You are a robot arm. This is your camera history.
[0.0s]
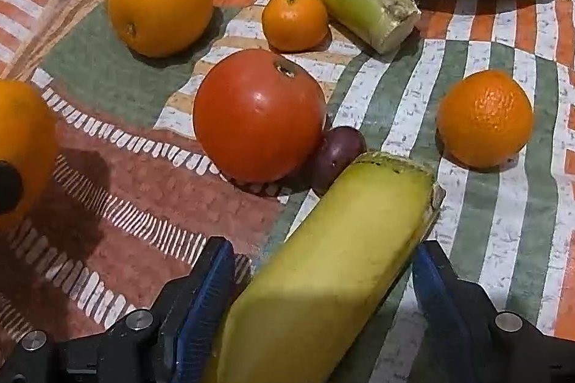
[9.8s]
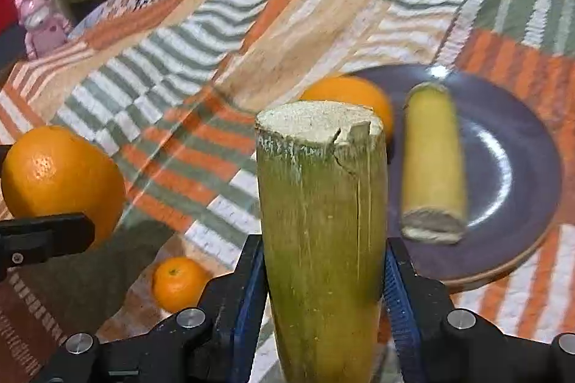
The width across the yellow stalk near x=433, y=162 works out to 1.4 inches.
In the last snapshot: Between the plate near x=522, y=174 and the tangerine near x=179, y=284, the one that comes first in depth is the tangerine.
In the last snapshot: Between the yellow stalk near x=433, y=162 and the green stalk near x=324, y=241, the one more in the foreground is the green stalk.
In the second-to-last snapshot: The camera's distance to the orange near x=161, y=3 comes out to 7.0 inches.
